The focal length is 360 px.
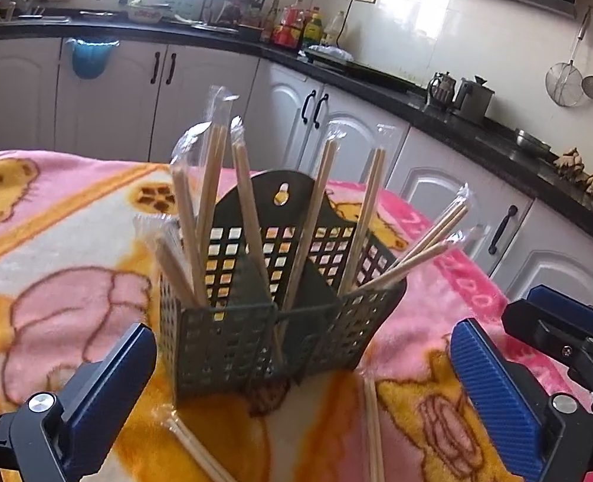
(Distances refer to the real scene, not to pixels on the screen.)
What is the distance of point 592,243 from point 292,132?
106.4 centimetres

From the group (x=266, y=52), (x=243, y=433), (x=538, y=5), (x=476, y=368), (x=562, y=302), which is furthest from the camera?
(x=266, y=52)

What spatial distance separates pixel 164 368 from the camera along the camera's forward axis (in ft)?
0.90

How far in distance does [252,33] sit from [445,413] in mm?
1767

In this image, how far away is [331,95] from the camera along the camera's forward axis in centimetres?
113.7

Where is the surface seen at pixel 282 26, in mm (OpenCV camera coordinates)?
(-68, -1061, 1582)

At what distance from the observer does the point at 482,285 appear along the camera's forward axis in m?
0.53

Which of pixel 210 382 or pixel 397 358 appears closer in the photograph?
pixel 210 382

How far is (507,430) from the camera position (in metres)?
0.07

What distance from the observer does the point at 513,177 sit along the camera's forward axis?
0.69 m

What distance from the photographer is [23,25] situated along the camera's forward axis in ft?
2.62

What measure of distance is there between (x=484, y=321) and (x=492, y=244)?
1.218 ft

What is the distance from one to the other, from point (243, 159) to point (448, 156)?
0.74m

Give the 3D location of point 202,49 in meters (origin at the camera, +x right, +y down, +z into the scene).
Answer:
(-0.370, -0.746, 1.255)

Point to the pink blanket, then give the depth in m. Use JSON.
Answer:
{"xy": [21, 302], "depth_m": 0.266}

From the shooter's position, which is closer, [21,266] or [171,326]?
[171,326]

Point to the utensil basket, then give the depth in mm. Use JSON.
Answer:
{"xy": [275, 319], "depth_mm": 229}

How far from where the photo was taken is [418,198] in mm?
923

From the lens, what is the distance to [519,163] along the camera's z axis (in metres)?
0.68
